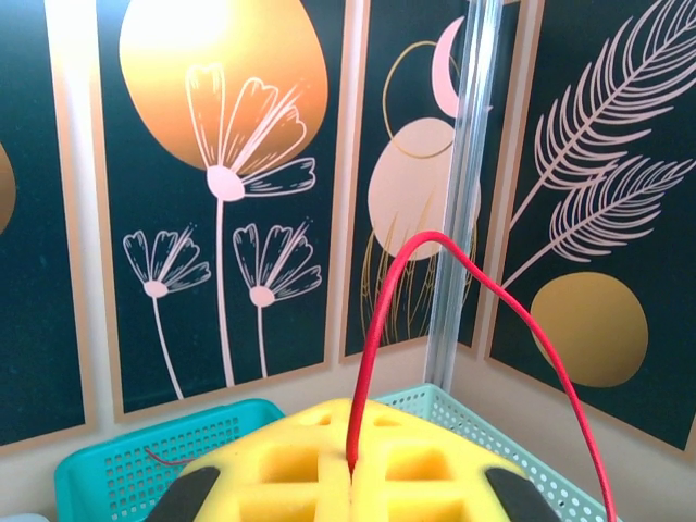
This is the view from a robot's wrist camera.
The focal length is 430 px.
Does the gap between the lens and the spot at (631, 253) exceed 0.8 m? Return a boolean.
False

Tell me the distance from the viewpoint to the spot at (249, 72). [m]
Approx. 0.542 m

Find the depth of the spot at (543, 238). [m]
Approx. 0.697 m

What depth would a depth sensor at the camera report for the spot at (359, 53) (m)?
Approx. 0.625 m

what is distance between the spot at (249, 72) and the spot at (347, 58)
[m]
Approx. 0.154 m

